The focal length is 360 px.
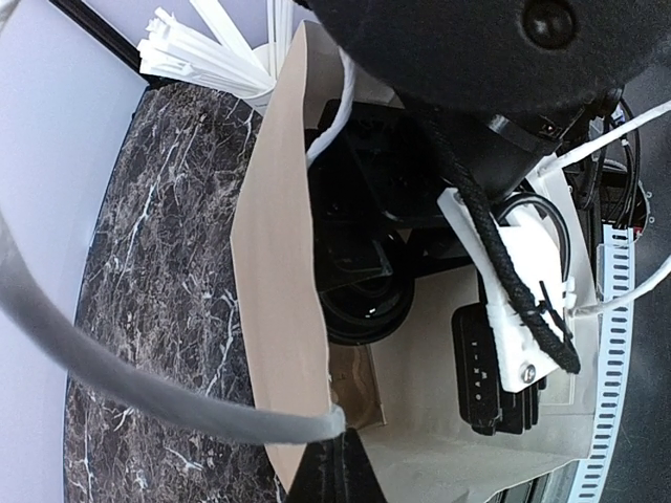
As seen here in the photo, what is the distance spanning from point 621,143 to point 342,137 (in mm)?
383

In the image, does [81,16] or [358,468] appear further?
[81,16]

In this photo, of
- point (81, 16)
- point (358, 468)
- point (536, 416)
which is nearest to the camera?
point (358, 468)

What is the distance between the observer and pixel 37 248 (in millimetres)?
506

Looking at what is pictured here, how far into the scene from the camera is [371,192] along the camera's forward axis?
0.117m

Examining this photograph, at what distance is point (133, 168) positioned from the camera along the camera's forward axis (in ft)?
1.943

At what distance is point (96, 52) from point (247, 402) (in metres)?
0.716

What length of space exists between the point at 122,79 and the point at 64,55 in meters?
0.154

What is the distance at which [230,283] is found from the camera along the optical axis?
1.473 feet

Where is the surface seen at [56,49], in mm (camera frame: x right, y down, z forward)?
(-511, -383, 468)

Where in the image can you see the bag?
[279,314]

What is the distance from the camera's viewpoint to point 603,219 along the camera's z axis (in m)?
0.308

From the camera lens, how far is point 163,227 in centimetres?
52.0

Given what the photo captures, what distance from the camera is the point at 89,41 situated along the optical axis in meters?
0.529

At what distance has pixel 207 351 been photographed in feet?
1.434

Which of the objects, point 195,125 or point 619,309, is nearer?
point 619,309

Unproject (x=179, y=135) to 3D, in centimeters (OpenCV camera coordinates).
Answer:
(-25.4, -20.2, 56.4)
